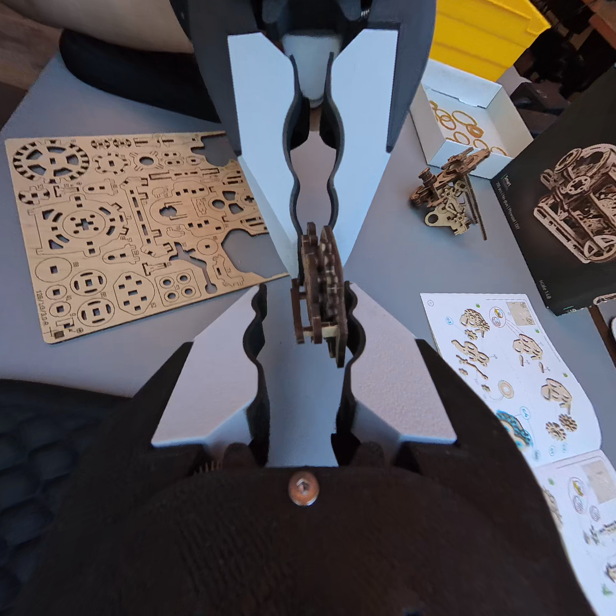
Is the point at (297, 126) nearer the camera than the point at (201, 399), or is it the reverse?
the point at (201, 399)
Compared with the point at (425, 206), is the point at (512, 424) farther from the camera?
no
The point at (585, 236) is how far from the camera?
9.9 inches
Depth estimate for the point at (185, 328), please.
6.9 inches
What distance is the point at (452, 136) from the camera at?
14.6 inches
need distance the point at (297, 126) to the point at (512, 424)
10.4 inches
